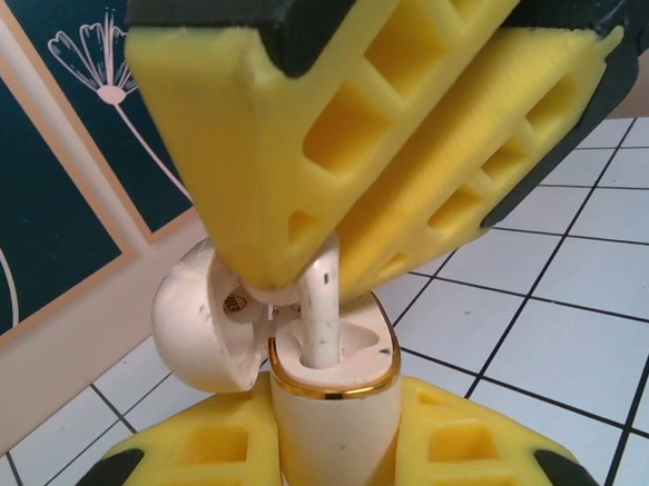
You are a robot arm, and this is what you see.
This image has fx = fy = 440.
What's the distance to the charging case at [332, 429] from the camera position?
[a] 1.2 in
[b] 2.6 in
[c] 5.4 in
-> b
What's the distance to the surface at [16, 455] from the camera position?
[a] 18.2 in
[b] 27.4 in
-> a
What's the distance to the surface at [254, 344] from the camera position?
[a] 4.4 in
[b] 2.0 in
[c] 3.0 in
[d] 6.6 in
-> c
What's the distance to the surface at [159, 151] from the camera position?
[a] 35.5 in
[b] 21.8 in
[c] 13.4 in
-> b
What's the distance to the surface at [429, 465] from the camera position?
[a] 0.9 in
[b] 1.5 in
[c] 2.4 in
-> c
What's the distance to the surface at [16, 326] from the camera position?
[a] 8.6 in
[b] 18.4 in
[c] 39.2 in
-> b
